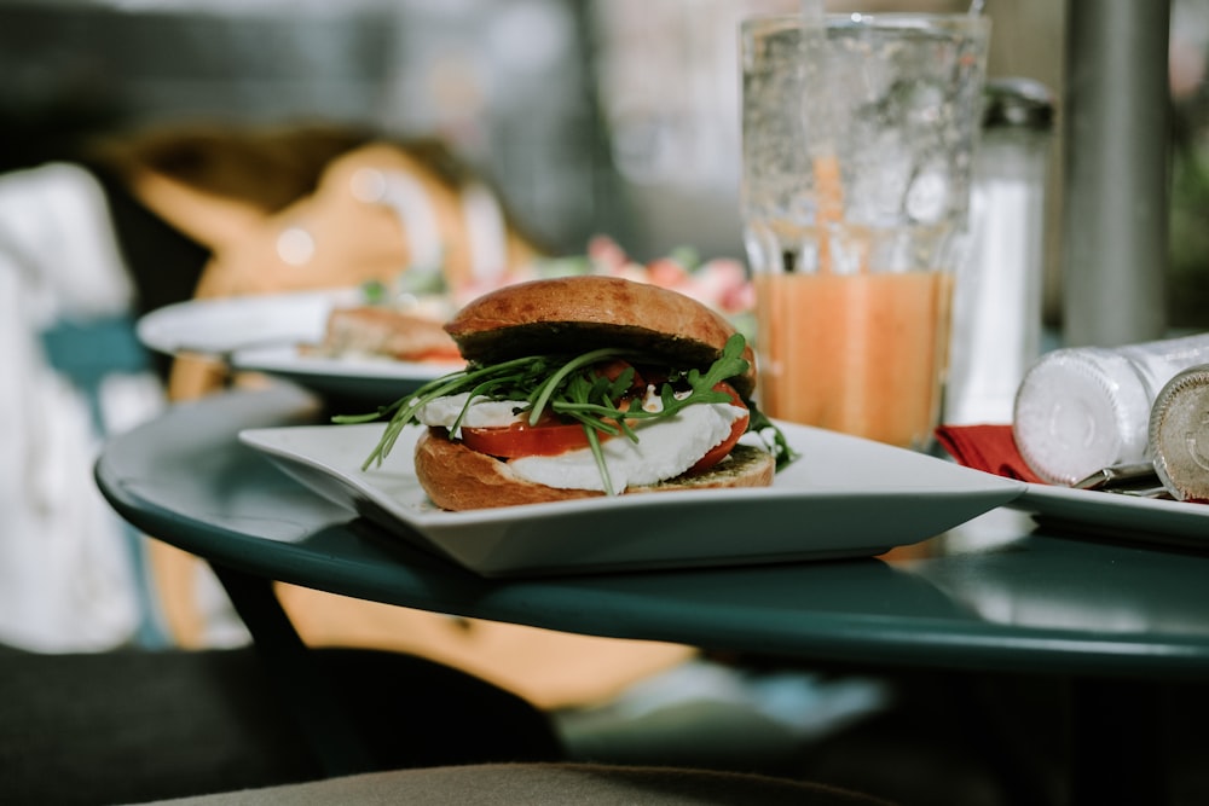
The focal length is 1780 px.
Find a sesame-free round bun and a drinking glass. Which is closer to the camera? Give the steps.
Sesame-free round bun: at (508, 490), depth ~ 53.5 cm
Drinking glass: at (857, 213), depth ~ 71.1 cm
Comparison: 53.5 < 71.1
Closer: sesame-free round bun
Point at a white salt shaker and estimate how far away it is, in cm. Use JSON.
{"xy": [1001, 255], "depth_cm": 79.9}
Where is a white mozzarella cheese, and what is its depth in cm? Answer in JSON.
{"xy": [641, 454], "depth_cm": 53.9}
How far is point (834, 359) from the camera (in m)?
0.707
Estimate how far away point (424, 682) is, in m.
0.817
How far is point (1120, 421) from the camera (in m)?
0.552
